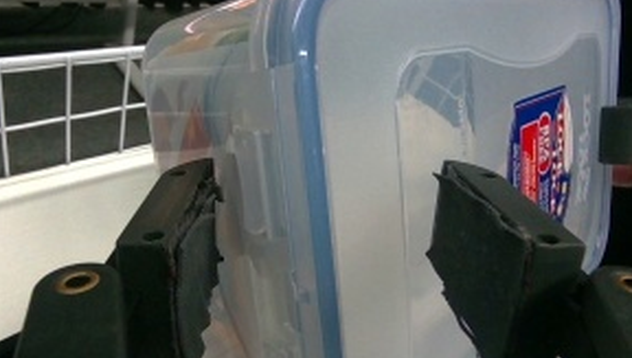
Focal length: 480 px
Q1. Check: point (385, 301) nearer than 5 centimeters to camera? Write 1 for yes and 0 for no.
A1. 0

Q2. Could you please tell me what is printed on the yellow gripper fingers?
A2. The gripper fingers are black.

Q3. between the container seen at (367, 139) and point (573, 163) which is further from camera
A3. point (573, 163)

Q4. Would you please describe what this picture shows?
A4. A translucent plastic container with blue edging and a colourful label sits between two black gripper fingers, with a white wire rack to the left.

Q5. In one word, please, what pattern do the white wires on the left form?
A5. Grid

Q6. Please compute the straight-line distance between the container seen at (367, 139) and point (573, 163). I need it in centimeters. Leave out the unit.
A6. 14.8

Q7. Find out if point (64, 295) is farther than 3 centimeters from the camera
Write 1 for yes and 0 for no.
A7. 1

